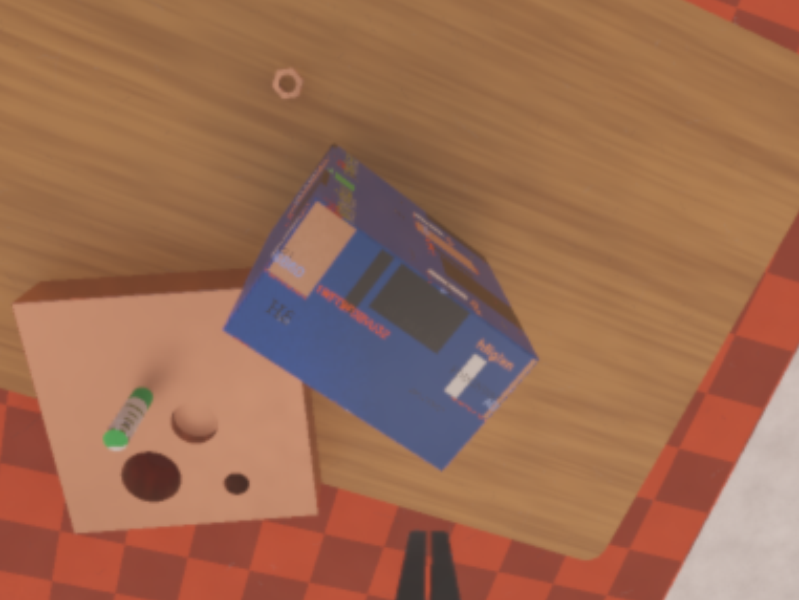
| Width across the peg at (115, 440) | 1.1 centimetres |
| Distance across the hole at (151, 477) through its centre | 3.2 centimetres |
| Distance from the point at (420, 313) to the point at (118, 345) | 18.6 centimetres |
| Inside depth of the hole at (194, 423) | 0.8 centimetres |
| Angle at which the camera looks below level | 72 deg |
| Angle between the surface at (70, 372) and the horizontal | 0 deg |
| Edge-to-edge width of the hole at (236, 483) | 1.4 centimetres |
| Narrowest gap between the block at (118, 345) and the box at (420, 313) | 0.5 centimetres |
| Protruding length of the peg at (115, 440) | 4.6 centimetres |
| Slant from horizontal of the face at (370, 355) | 0 deg |
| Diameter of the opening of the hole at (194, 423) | 2.4 centimetres |
